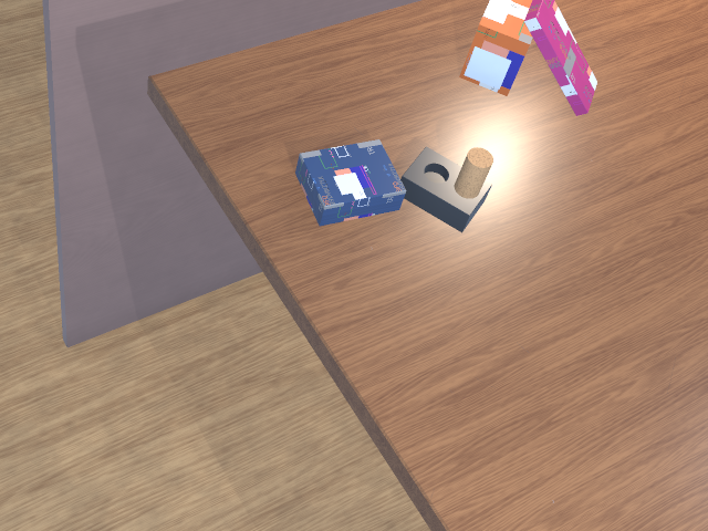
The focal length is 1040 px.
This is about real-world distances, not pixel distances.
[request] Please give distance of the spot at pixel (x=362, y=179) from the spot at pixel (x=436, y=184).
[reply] 8 centimeters
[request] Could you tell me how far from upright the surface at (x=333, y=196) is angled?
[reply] 90°
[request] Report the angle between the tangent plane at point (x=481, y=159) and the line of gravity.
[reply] 90°
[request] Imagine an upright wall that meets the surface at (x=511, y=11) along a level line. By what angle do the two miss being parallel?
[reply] 90°
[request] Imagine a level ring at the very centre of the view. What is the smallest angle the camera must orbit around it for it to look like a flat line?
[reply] 53°
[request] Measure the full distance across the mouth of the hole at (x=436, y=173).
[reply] 3 centimeters
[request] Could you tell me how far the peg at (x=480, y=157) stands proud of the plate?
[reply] 5 centimeters
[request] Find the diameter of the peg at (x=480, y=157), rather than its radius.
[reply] 3 centimeters
